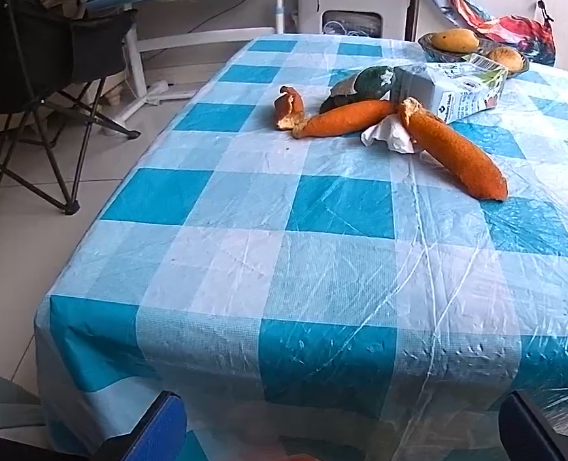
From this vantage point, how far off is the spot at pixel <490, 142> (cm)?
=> about 27.9 cm
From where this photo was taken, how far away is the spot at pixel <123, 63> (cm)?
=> about 102.3 cm
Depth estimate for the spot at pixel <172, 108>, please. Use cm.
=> about 146.9 cm
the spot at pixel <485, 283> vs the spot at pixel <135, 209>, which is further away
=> the spot at pixel <135, 209>
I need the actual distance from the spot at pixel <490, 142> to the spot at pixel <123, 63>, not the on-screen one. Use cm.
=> about 105.5 cm
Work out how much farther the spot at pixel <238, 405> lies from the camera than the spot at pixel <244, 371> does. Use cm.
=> about 2.5 cm
